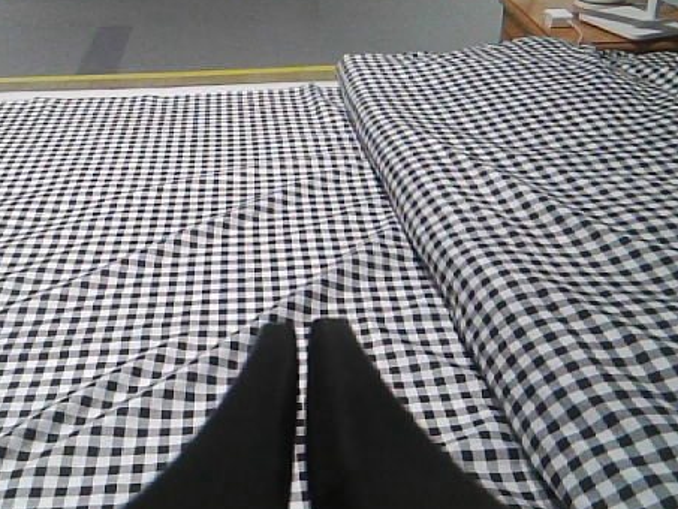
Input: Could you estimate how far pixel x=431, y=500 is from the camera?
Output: Around 72 mm.
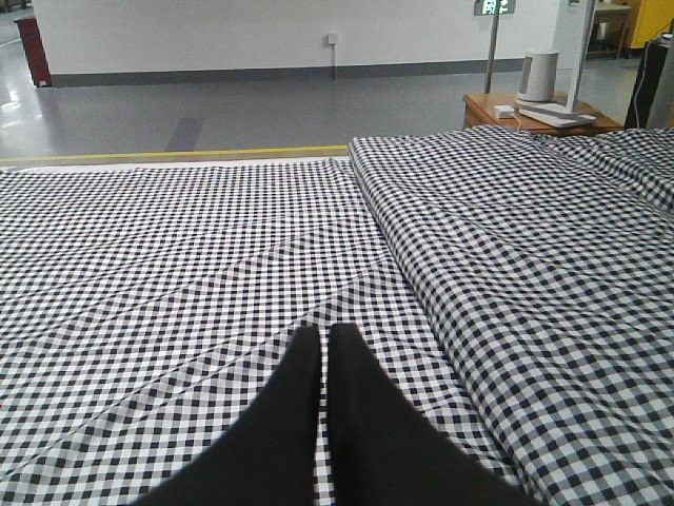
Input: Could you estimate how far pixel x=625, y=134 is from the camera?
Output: Around 1499 mm.
